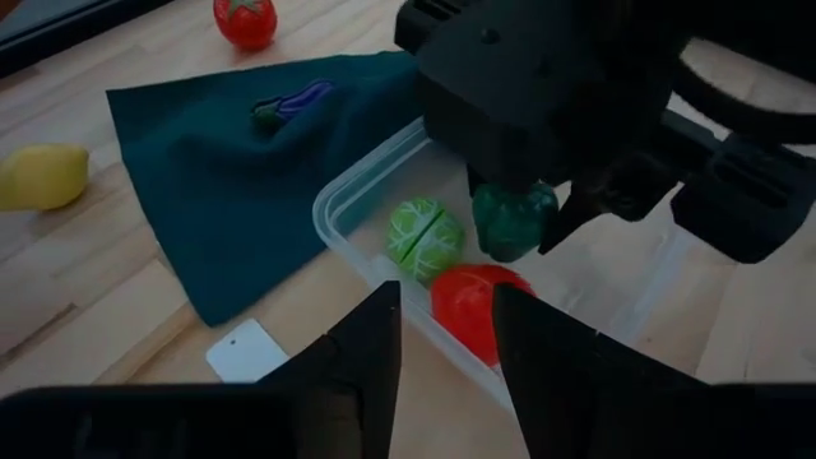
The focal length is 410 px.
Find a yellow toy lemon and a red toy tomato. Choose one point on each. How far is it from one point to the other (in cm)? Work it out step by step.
Yellow toy lemon: at (41, 175), depth ≈ 26.9 cm
Red toy tomato: at (245, 19), depth ≈ 36.4 cm
Offset across the image ≈ 18.0 cm
Depth offset = 36.4 − 26.9 = 9.5 cm
Total distance = √(offset across the image² + depth offset²) = √(18.0² + 9.5²) = 20.4 cm
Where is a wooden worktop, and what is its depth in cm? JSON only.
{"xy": [77, 306], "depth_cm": 25.6}
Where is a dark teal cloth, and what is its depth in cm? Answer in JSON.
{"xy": [242, 179], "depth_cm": 30.4}
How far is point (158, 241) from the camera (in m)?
0.282
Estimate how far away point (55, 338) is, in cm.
24.5
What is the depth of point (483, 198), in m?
0.233
